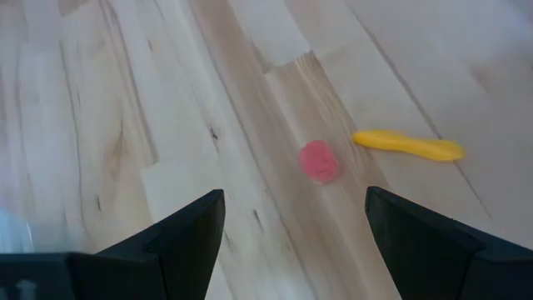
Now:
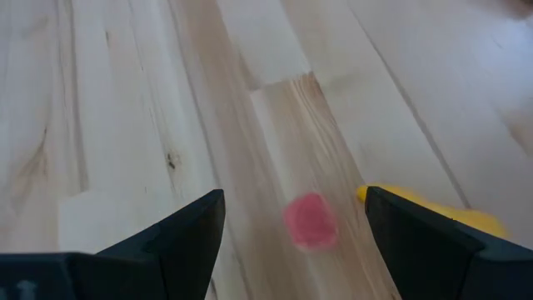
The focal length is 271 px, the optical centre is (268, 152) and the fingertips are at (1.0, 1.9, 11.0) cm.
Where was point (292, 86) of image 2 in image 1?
[297, 64]
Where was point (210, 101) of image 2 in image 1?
[235, 85]
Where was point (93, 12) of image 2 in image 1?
[136, 27]
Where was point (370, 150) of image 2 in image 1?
[362, 106]
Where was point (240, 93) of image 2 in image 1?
[257, 76]
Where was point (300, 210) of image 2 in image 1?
[311, 154]
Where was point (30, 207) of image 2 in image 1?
[123, 177]
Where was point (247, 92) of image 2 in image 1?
[263, 74]
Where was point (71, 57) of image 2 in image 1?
[127, 66]
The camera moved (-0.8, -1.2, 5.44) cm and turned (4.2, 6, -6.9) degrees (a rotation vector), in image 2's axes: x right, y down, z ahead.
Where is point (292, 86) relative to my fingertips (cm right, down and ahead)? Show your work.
In image 1: (297, 64)
Lens distortion: small
Without the rotation = (297, 64) rotated by (-4.2, -6, 6.9) degrees = (277, 88)
Disparity in x = 277 - 292 = -15 px
Pixels from centre = 277 - 268 = 9 px
Depth = (focal length × move right - pixels from centre × move ahead) / disparity = (271 × (-0.8) - 9 × 5.44) / (-15) = (-216.8 - 48.96) / (-15) = -265.76 / (-15) = 17.7 cm
Right of the camera = (x - centre x) × depth / focal length = (292 - 268) × 17.7 / 271 = 1.6 cm
Down from the camera = (y - centre y) × depth / focal length = (86 - 152) × 17.7 / 271 = -4.3 cm
From the fingertips = (right, down, depth) - fingertips = (1.6, -4.3, 17.7) - (1.0, 1.9, 11.0) = (0.6, -6.2, 6.7) cm
Between the fingers? no
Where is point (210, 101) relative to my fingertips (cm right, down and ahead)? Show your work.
In image 1: (235, 85)
Lens distortion: small
Without the rotation = (235, 85) rotated by (-4.2, -6, 6.9) degrees = (214, 100)
Disparity in x = 214 - 210 = 4 px, too small to triangulate
Depth ≈ 17.6 cm
Right of the camera = (x - centre x) × depth / focal length = (210 - 268) × 17.6 / 271 = -3.8 cm
Down from the camera = (y - centre y) × depth / focal length = (101 - 152) × 17.6 / 271 = -3.3 cm
From the fingertips = (right, down, depth) - fingertips = (-3.8, -3.3, 17.6) - (1.0, 1.9, 11.0) = (-4.8, -5.2, 6.6) cm
Between the fingers? no
